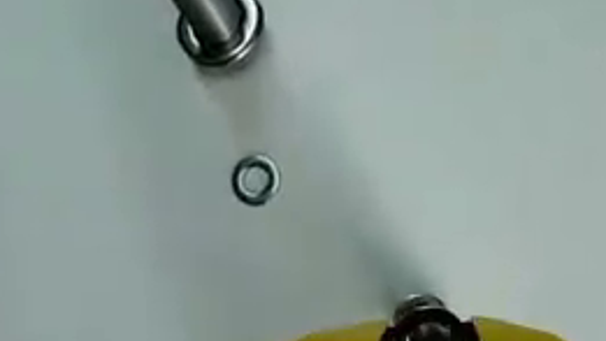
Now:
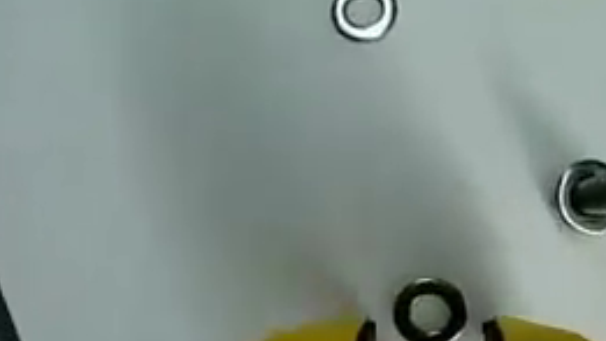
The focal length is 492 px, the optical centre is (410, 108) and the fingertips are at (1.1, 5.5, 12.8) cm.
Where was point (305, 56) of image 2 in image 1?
[214, 216]
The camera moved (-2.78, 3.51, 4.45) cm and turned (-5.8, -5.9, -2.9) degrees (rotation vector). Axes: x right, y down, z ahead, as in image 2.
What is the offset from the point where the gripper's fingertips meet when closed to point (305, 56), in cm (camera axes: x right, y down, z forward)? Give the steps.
Same point in image 1: (214, 216)
Lens distortion: too large to triangulate
Depth by eye ≈ 14.0 cm
Right of the camera = (x - centre x) × depth / focal length = (305 - 410) × 14.0 / 492 = -3.0 cm
Down from the camera = (y - centre y) × depth / focal length = (56 - 108) × 14.0 / 492 = -1.5 cm
Offset = (right, down, depth) - fingertips = (-3.0, -1.5, 14.0) - (1.1, 5.5, 12.8) = (-4.1, -7.0, 1.2) cm
Is that point where the fingertips would close? no
